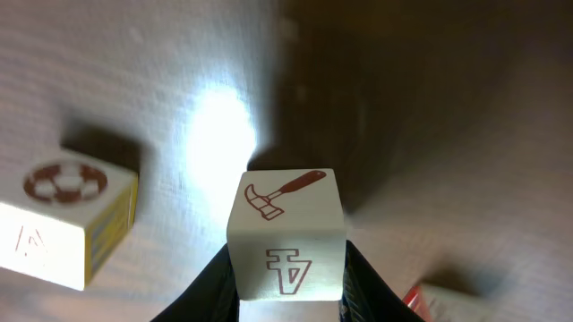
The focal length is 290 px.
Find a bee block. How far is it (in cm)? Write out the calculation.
Location: (68, 196)
Endpoints: (43, 278), (80, 155)
Size in pixels = √((80 - 43)² + (278 - 155)²) = 128 px
Real size ≈ 4.1 cm
Distance from the camera = focal length × real size / size in pixels = 290 × 4.1 / 128 = 9.3 cm
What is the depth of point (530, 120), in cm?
8.4
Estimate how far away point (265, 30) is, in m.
0.079
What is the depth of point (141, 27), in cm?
8.1
